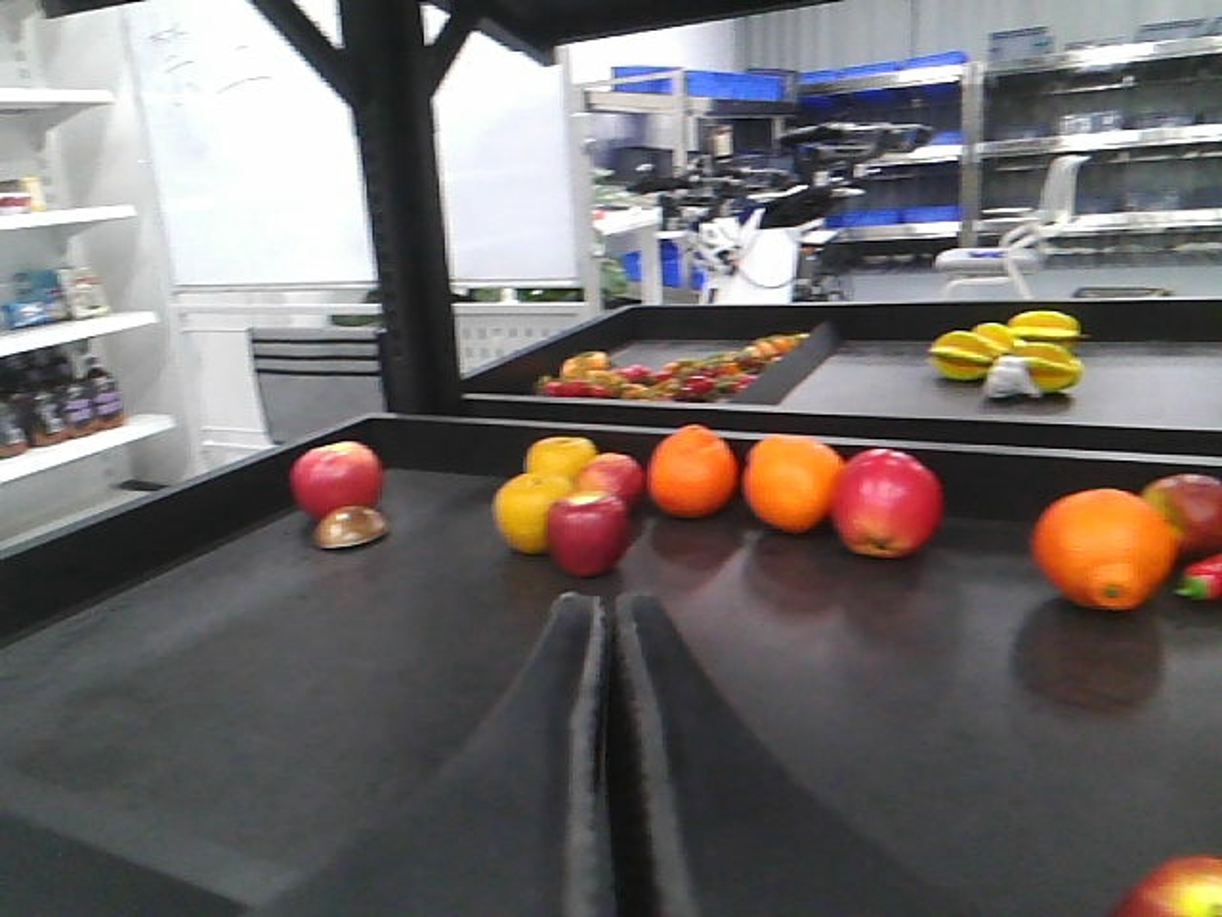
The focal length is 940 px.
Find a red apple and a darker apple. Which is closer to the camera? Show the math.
Red apple: at (888, 497), depth ≈ 73.8 cm
Darker apple: at (613, 472), depth ≈ 87.8 cm
Comparison: 73.8 < 87.8
Answer: red apple
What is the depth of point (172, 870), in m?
0.454
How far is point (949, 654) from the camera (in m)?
0.703
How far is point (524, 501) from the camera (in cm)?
83.4
